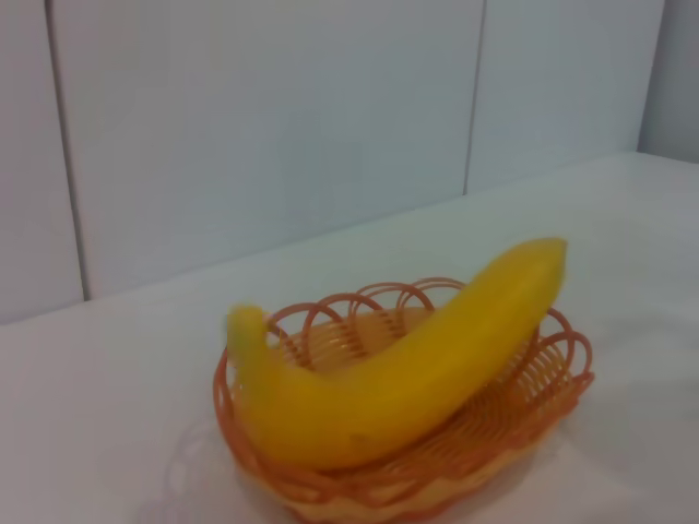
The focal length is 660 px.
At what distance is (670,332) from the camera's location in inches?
16.23

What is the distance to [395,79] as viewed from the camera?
550 millimetres

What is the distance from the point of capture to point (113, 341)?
0.386 m

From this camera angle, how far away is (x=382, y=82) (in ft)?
1.777

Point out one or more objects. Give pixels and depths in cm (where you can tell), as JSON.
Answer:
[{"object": "basket", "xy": [563, 377], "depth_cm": 30.7}, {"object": "banana", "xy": [415, 366]}]

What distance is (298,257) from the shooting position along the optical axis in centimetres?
51.0

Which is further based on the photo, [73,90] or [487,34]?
[487,34]

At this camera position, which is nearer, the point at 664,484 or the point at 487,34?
the point at 664,484

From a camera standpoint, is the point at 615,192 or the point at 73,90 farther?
the point at 615,192

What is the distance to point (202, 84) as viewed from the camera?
1.415 ft

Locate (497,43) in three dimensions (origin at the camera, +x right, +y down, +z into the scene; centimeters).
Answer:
(14.5, -20.8, 62.8)

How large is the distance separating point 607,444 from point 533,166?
483 millimetres

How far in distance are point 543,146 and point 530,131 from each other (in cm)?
3.8

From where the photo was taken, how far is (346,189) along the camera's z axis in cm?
55.3

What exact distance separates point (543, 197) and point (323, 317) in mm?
406

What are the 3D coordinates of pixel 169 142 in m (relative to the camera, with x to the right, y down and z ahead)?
(-0.110, -0.079, 0.429)

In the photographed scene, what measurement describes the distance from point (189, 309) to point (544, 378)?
0.223m

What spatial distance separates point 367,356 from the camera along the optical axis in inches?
13.08
